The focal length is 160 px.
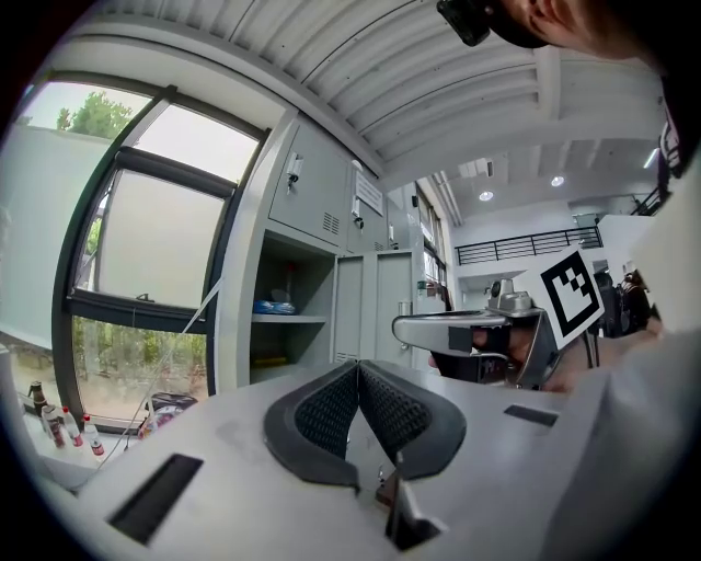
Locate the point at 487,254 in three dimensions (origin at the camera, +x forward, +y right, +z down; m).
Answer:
(5.056, 4.937, -0.927)

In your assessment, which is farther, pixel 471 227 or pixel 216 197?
pixel 471 227

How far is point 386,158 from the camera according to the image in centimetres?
164.8

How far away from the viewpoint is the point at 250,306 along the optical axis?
13.07 inches

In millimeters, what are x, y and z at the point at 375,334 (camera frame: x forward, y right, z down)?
(450, 62, 154)

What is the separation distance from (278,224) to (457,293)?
601.9 cm

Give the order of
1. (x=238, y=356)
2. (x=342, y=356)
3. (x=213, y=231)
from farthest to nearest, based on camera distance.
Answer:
1. (x=213, y=231)
2. (x=342, y=356)
3. (x=238, y=356)

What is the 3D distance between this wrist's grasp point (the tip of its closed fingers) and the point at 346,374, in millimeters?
22

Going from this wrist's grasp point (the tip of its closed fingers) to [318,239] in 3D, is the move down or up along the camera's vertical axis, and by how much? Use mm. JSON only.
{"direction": "up", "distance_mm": 179}

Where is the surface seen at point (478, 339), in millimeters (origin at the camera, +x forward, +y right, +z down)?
(111, 101, 48)

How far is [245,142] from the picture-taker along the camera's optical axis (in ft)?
3.084

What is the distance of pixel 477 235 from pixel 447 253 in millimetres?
1580

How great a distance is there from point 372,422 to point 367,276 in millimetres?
421

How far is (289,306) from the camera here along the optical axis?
48.7 cm

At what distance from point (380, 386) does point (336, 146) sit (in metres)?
1.776

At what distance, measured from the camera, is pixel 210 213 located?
0.795 m

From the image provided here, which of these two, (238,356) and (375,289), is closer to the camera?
(238,356)

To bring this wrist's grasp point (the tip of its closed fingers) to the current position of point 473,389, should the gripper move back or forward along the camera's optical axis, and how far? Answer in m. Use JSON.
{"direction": "back", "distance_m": 0.053}

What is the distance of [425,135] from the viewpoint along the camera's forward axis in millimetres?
1279

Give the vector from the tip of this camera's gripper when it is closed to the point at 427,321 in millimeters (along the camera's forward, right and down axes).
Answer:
(21, 55, -18)

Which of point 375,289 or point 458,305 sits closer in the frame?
point 375,289

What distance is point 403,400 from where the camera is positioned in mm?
63

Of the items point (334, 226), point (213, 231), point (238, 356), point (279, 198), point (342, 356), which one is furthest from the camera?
point (213, 231)

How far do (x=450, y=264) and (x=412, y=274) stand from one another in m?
5.720

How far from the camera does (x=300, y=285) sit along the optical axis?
0.693 meters

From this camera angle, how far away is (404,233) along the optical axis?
100.3 cm

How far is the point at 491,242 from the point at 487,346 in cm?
709.2
